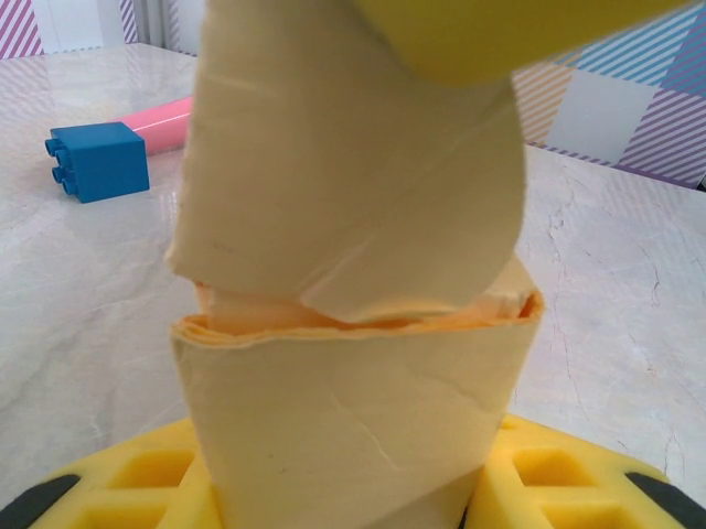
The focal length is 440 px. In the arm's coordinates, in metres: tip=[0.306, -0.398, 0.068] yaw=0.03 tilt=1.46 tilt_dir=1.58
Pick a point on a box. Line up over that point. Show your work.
Box: at (353, 364)
Where the gripper would land: below the image
Gap right in the image ≈ -0.007 m
Gap up in the image ≈ -0.024 m (as if seen from straight overhead; perspective puts the point's pixel above the landing spot)
Image right, in the arm's axes = (cos(yaw), sin(yaw)) = (cos(0.03), sin(0.03)) = (1.000, 0.030)
Image up, in the arm's axes = (-sin(yaw), cos(yaw)) = (-0.030, 1.000)
Move = gap right × image right + gap up × image up = -0.007 × (1.000, 0.030) + (-0.024) × (-0.030, 1.000) = (-0.006, -0.024) m
New position = tip + move = (0.306, -0.398) + (-0.006, -0.024) = (0.300, -0.422) m
Length of the move = √((-0.006)² + (-0.024)²) = 0.025 m
Lined up already (within 0.02 m)? 0.025 ≥ 0.02, so no
